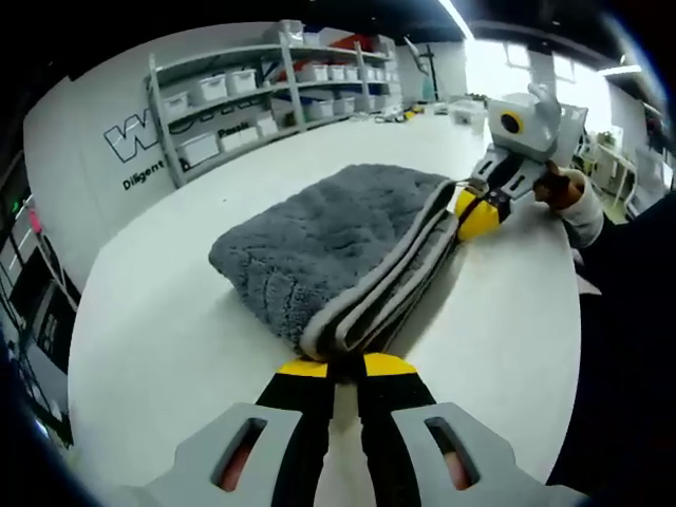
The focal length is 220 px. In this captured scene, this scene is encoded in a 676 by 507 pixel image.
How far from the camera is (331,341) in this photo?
3.67 inches

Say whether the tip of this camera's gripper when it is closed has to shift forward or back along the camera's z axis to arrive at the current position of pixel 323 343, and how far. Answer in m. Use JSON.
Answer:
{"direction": "back", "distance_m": 0.033}

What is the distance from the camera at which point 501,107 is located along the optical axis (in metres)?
0.141

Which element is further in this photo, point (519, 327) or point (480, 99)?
point (480, 99)

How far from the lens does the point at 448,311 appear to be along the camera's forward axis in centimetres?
14.7

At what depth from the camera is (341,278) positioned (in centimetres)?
11.4

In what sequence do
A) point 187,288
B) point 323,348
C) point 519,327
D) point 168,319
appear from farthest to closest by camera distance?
point 187,288, point 168,319, point 519,327, point 323,348

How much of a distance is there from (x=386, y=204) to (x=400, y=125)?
0.979 meters

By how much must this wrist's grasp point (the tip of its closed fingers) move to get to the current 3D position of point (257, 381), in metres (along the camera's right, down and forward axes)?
(-0.055, 0.037, 0.002)

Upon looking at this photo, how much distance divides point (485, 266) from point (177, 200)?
816 mm

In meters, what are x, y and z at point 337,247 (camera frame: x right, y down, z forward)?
(-0.003, -0.003, 0.139)

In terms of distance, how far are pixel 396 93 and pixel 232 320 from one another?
18.234 feet

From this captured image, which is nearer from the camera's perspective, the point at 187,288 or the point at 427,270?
the point at 427,270

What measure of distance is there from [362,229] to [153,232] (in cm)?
53.9

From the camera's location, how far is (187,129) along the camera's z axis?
180.2 cm

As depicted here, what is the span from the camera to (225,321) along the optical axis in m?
0.171

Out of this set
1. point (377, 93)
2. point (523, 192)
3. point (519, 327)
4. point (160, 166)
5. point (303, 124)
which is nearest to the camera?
point (519, 327)

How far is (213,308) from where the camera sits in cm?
18.6

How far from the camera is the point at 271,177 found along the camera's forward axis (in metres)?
0.484

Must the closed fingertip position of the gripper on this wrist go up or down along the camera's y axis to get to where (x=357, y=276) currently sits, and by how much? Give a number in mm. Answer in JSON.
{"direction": "up", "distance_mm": 39}

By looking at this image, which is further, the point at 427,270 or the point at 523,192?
the point at 523,192

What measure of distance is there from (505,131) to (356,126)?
1.031 metres

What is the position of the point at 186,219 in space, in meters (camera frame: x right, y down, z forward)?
(-0.344, -0.075, 0.406)

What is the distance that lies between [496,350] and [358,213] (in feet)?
0.456

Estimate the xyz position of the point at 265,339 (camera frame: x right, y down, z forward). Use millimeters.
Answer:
(-57, 65, 154)

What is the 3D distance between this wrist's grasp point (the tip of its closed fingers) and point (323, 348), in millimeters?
34

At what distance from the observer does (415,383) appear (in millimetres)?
72
